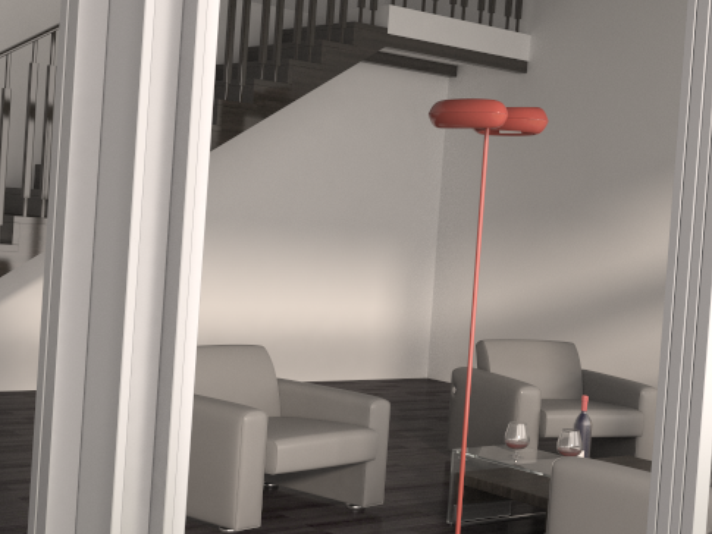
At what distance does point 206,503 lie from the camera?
5613 millimetres

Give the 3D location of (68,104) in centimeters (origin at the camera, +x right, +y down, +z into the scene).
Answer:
(-49, -28, 229)

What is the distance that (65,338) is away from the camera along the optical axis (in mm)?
2300

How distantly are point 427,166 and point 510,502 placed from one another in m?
5.64

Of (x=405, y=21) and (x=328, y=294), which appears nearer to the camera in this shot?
(x=405, y=21)

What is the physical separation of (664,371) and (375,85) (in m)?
7.90

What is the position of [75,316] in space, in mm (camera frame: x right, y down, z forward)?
(-484, 85, 2307)

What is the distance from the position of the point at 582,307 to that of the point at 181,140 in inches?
321

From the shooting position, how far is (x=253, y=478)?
5.54 m

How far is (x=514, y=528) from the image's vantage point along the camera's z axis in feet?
19.5

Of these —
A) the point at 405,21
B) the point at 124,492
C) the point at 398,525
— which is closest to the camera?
the point at 124,492

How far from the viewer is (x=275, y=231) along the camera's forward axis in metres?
10.5

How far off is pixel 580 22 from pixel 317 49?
223 cm

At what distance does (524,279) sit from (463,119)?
655 cm

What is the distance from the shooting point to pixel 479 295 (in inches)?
437

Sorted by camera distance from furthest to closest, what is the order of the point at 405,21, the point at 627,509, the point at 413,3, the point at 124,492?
the point at 413,3, the point at 405,21, the point at 627,509, the point at 124,492

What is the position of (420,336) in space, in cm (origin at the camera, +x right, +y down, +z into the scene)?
(58, 62, 1155)

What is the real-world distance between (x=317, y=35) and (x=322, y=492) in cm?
469

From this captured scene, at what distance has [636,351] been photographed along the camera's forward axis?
970 centimetres

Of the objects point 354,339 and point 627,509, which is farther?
point 354,339

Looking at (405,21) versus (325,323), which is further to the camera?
(325,323)

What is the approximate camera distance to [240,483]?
5.50m

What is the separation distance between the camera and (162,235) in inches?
90.9
